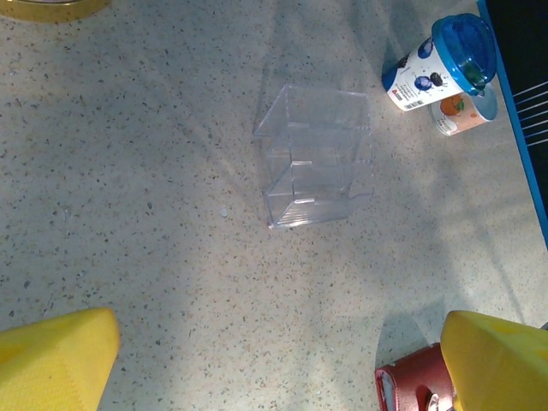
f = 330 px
- Locate the blue-lidded cup relative to the gripper fingertips. Express the answer as x, y, z in centimetres on the camera axes x right, y up, z forward.
= (20.2, 19.5, 27.9)
